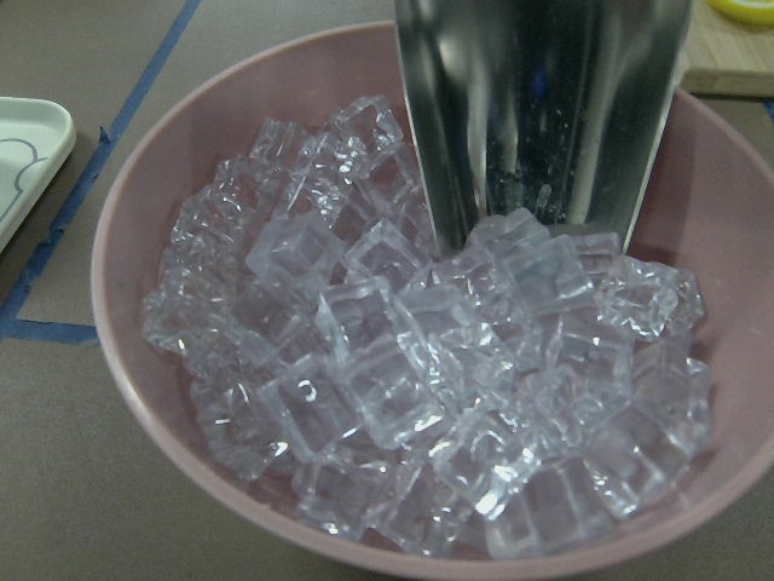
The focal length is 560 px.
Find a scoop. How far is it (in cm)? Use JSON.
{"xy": [538, 99], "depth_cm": 18.7}
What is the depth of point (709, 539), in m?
0.203
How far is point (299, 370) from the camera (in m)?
0.178
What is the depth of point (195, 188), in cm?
20.1
